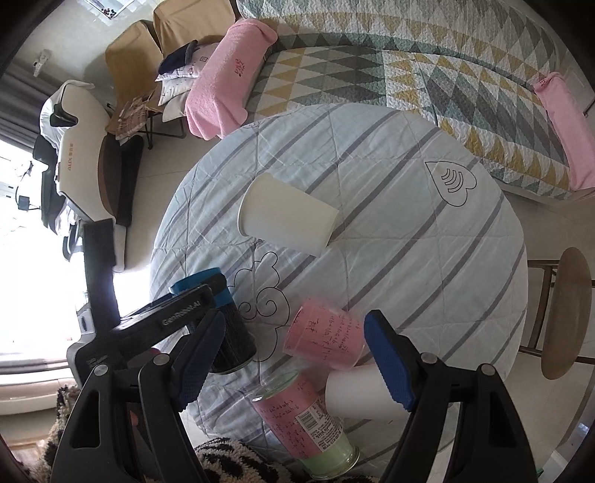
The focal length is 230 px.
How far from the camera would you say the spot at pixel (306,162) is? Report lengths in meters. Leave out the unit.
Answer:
0.269
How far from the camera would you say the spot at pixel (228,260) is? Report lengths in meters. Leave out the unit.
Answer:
0.282
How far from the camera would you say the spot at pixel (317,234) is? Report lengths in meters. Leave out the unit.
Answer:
0.207
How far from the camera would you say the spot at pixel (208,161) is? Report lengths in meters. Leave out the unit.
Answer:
0.312
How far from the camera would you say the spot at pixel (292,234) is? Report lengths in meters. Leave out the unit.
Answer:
0.213
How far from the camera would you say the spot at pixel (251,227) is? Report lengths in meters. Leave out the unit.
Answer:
0.221
